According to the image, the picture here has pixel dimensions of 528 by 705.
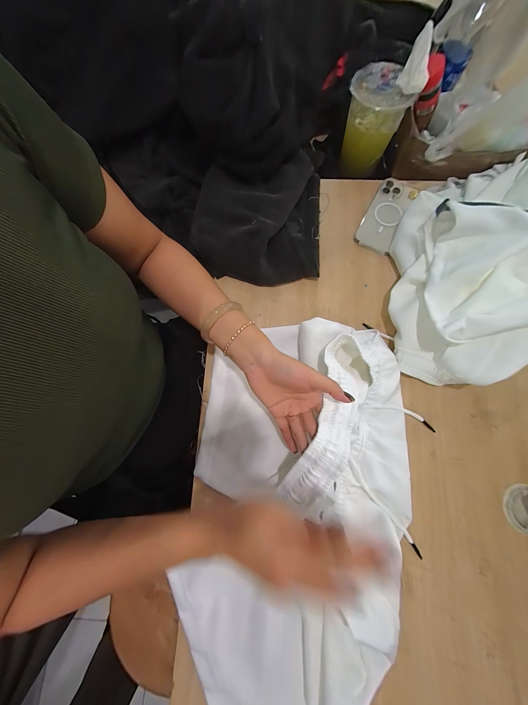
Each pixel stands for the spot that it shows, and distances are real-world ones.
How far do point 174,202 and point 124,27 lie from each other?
22.5cm

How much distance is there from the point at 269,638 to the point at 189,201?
2.369 ft

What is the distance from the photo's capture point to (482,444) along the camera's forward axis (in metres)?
0.368

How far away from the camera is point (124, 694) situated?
69.1 centimetres

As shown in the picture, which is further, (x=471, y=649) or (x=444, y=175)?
(x=444, y=175)

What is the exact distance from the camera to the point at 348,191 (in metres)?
0.481

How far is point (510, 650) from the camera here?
1.006 feet

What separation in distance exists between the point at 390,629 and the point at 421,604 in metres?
0.081

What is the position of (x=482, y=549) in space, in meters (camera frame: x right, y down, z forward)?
(0.310, 0.280, 0.336)

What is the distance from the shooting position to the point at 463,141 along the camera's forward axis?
41.6 centimetres

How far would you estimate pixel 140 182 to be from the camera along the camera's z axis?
44.8 cm

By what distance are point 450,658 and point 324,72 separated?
0.935 metres

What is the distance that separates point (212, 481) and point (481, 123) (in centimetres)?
71.3

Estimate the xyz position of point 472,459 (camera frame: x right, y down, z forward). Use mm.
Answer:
(321, 164, 364)

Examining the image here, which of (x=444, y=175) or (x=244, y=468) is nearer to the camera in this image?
(x=244, y=468)

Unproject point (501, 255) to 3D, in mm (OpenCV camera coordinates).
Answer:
(342, -140, 341)

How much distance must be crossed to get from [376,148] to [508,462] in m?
0.616

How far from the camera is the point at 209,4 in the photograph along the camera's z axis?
1.010ft

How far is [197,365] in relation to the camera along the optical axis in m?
0.435

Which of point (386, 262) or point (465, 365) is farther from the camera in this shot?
point (386, 262)

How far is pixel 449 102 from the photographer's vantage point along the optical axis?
1.434 feet
